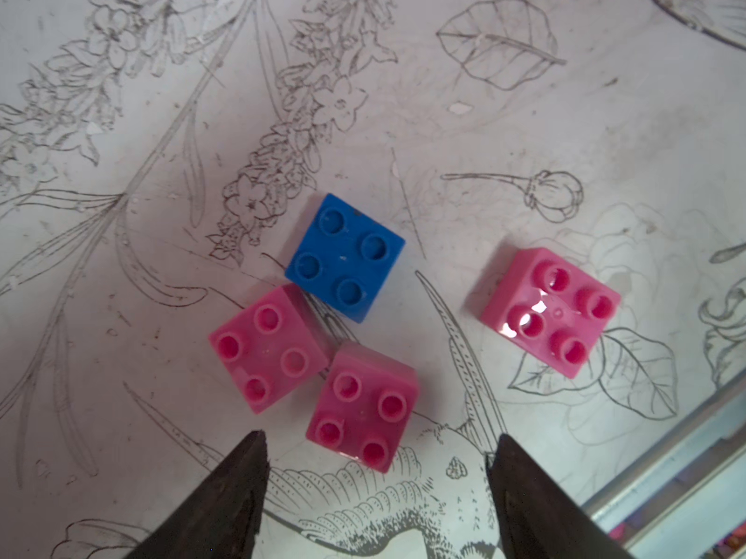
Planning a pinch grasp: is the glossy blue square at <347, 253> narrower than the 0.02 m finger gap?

No.

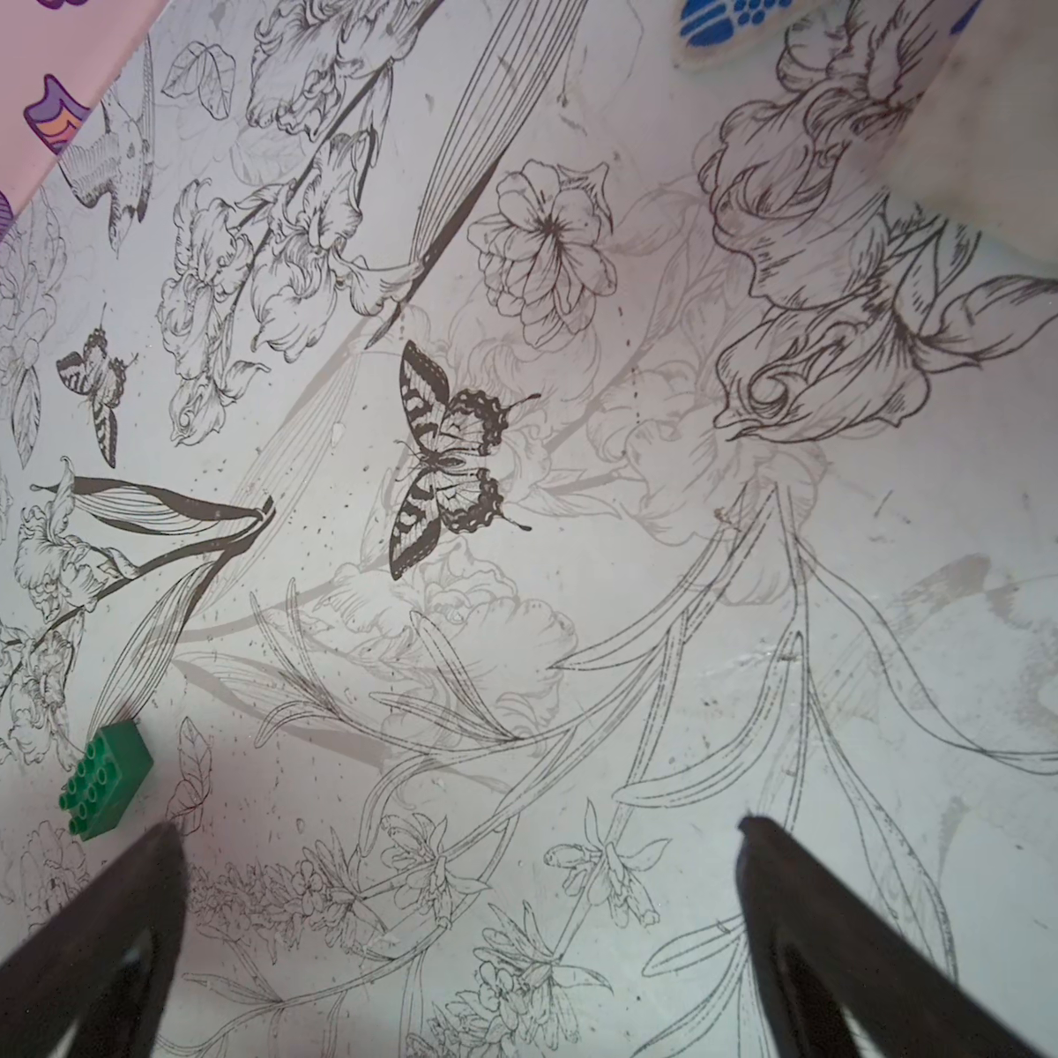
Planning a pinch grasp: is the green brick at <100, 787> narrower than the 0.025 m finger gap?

No.

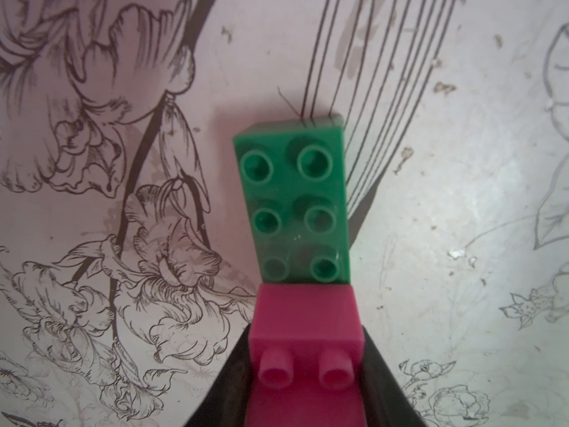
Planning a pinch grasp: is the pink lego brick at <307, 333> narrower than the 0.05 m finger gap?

Yes.

